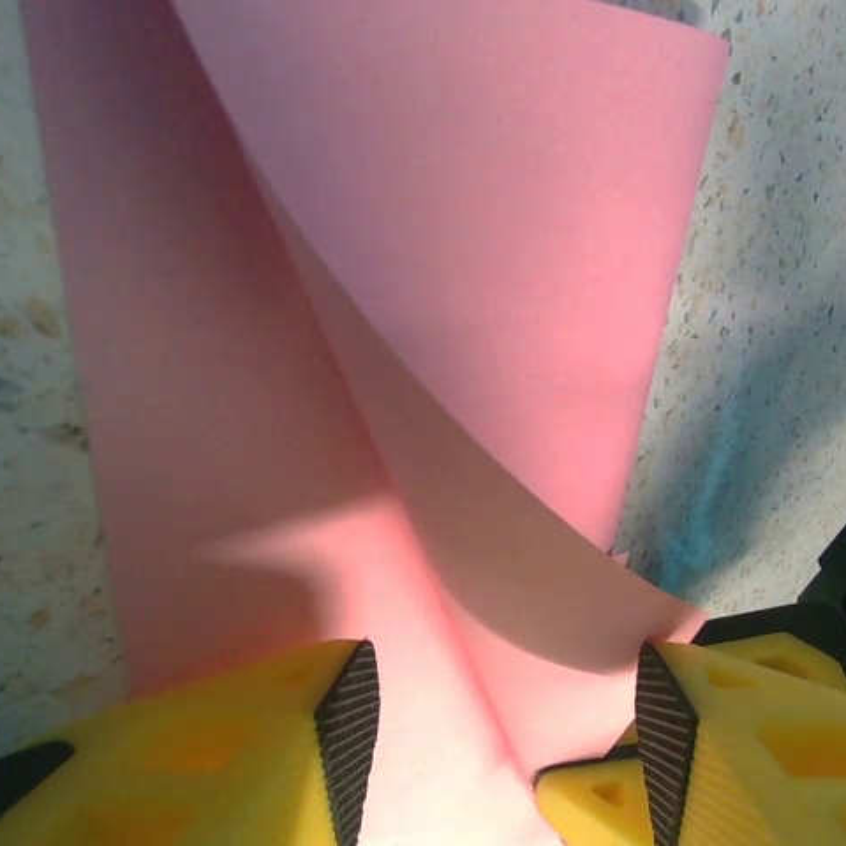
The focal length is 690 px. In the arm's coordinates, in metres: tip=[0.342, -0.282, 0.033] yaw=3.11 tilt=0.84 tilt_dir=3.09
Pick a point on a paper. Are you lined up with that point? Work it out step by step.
Paper: pixel (464, 265)
Where the gripper would land if lowered vertically: (405, 602)
Gap right in the image ≈ 0.013 m
Gap up in the image ≈ 0.049 m
Image right, in the arm's axes = (cos(yaw), sin(yaw)) = (cos(3.11), sin(3.11)) = (-1.000, 0.032)
Image up, in the arm's axes = (-sin(yaw), cos(yaw)) = (-0.032, -1.000)
Move = gap right * image right + gap up * image up = 0.013 * (-1.000, 0.032) + 0.049 * (-0.032, -1.000) = (-0.015, -0.049) m
Goal = tip + move = (0.342, -0.282) + (-0.015, -0.049) = (0.327, -0.331) m
Length of the move = sqrt((-0.015)^2 + (-0.049)^2) = 0.051 m
Lined up (within 0.02 m)? 0.051 >= 0.02, so no
